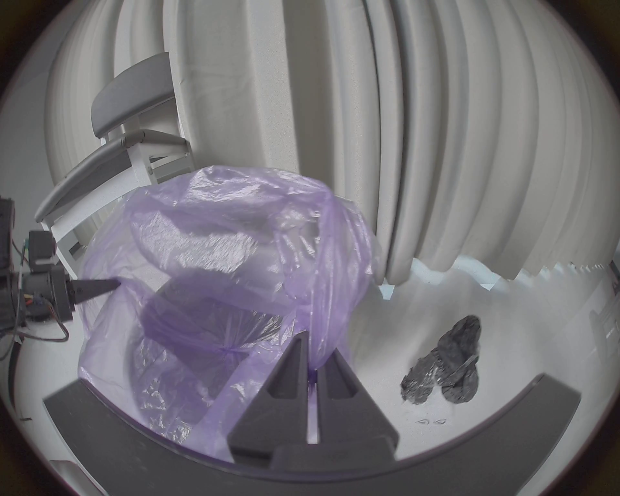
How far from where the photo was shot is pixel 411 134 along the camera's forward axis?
0.698 ft

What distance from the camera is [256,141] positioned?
0.333 metres

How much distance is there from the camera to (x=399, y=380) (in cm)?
24.5

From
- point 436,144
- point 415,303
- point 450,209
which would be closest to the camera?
point 436,144

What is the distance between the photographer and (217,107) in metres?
0.256

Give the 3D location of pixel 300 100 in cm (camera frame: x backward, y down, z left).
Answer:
(-22.5, -25.1, 1.6)

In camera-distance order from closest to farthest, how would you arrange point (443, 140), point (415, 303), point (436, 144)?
point (436, 144) → point (443, 140) → point (415, 303)

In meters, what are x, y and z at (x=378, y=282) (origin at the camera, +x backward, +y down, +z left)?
(-0.408, 0.085, -0.180)

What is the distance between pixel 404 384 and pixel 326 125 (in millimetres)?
471

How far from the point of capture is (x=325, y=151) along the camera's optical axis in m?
0.309

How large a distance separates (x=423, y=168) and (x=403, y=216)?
3.86 inches

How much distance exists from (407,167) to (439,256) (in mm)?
298

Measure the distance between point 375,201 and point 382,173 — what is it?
0.058 meters

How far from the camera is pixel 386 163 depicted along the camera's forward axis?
0.822 feet

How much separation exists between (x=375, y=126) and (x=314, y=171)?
142 millimetres

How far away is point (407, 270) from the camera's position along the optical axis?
1.271 ft

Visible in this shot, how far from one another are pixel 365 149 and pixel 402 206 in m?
0.128

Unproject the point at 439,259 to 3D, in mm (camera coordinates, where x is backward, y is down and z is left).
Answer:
(-405, 28, -375)

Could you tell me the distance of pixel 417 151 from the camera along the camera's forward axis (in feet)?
0.732

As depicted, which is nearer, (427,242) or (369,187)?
(369,187)

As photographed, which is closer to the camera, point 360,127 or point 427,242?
point 360,127

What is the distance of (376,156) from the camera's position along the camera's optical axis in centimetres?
25.3

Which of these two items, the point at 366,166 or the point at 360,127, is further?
the point at 366,166
